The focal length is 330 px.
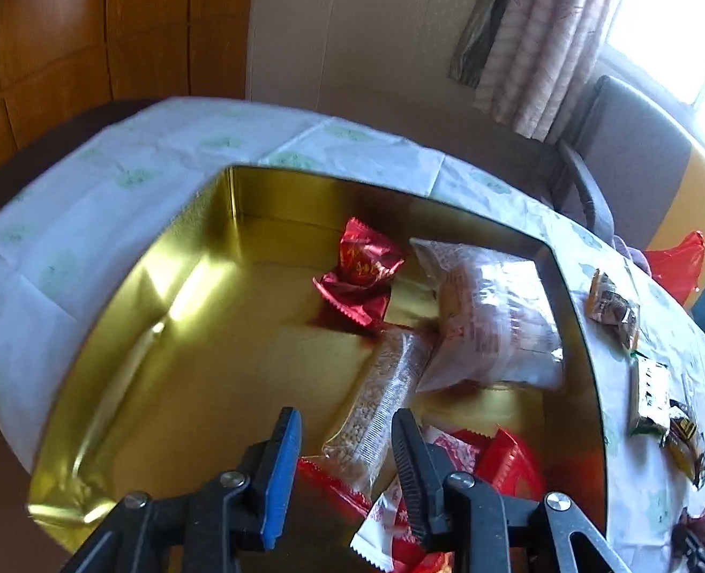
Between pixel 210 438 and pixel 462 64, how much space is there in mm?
1323

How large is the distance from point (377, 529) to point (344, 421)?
5.7 centimetres

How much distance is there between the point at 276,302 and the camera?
220mm

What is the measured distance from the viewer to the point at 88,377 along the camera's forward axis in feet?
0.412

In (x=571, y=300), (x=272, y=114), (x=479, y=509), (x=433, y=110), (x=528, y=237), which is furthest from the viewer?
(x=433, y=110)

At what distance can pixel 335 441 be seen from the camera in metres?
0.140

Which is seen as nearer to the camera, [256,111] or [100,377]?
[100,377]

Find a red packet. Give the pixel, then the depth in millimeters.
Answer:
(360,277), 221 millimeters

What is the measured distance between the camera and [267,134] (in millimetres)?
399

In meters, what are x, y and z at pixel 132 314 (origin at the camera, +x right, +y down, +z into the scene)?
(-0.130, 0.013, 0.162)

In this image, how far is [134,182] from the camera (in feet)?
1.002

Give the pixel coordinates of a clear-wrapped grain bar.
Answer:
(381,389)

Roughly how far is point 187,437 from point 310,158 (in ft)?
1.040

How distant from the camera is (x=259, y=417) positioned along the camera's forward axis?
0.166 meters

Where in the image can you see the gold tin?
(133, 341)

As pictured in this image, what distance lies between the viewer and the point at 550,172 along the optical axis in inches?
41.63

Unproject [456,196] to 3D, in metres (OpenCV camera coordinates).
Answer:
(0.120, -0.107, 0.361)

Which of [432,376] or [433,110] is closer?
[432,376]

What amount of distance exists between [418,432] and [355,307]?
0.400 feet

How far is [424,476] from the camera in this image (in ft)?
0.242

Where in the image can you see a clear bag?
(492, 320)
